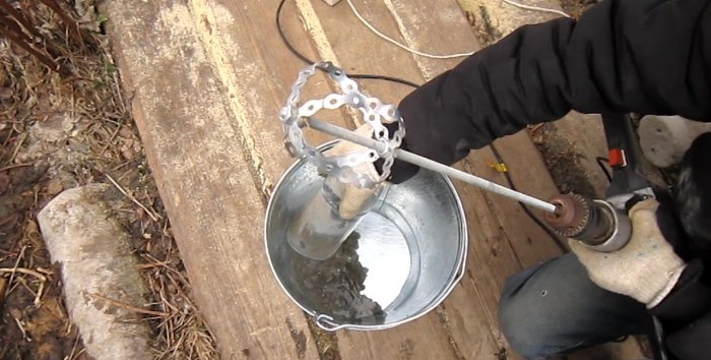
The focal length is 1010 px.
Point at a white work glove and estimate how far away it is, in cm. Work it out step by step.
Pixel: (636, 260)
Edge pixels: (585, 267), (675, 253)
Span in the image = √((675 - 585)² + (267 - 253)²) = 91 px
Actual span ≈ 11.0 cm
Distance from the camera = focal length × actual span / span in the image = 1010 × 11.0 / 91 = 122.1 cm
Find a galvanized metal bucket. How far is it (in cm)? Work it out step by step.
Pixel: (378, 255)
Edge pixels: (268, 257), (465, 247)
Span in the image = √((465 - 268)² + (257 - 247)²) = 197 px
Actual span ≈ 29.6 cm
Distance from the camera = focal length × actual span / span in the image = 1010 × 29.6 / 197 = 151.8 cm
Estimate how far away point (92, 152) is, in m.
1.711
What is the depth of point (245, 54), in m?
1.714
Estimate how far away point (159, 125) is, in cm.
167.1
